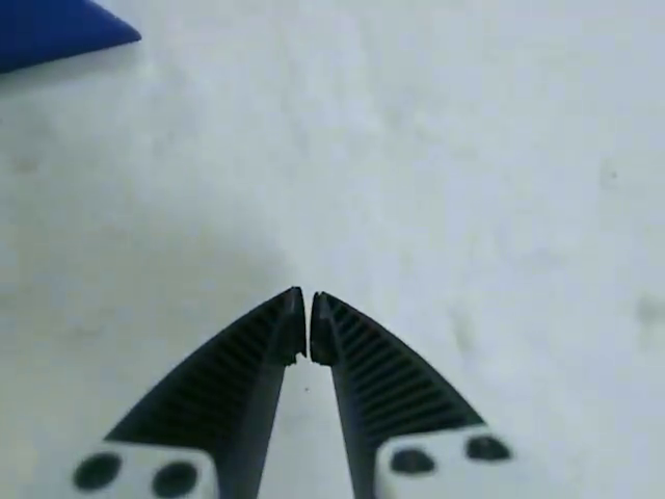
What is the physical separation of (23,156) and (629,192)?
18.4 centimetres

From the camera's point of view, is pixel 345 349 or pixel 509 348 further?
pixel 509 348

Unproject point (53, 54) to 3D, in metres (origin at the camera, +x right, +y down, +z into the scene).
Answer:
(-0.074, -0.051, 0.128)

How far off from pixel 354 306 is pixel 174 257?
5.8 cm

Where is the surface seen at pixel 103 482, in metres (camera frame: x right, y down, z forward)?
(-0.034, 0.036, 0.072)

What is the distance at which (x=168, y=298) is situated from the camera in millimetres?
146

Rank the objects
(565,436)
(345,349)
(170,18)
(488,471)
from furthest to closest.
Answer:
(565,436) → (170,18) → (345,349) → (488,471)

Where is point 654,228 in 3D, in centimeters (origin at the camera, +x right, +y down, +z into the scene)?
(10.5, -0.5, 15.1)

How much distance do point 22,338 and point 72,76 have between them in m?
0.082

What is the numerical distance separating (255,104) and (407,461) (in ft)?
0.342

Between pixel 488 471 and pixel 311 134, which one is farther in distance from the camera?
pixel 311 134

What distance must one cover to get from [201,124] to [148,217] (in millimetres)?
32

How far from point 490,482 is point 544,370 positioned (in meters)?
0.097

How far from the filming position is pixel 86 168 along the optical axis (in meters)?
0.140

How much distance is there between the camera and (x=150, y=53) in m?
0.136

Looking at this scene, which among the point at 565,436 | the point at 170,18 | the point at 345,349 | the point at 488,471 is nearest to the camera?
the point at 488,471

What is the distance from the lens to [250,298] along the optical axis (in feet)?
0.484

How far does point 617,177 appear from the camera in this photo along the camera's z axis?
148 mm

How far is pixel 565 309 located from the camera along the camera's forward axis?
0.154m

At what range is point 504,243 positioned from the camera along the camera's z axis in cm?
14.9

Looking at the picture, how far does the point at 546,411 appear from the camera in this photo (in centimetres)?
15.9

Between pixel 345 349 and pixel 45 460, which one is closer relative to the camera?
pixel 345 349

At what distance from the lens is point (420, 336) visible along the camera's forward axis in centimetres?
15.2
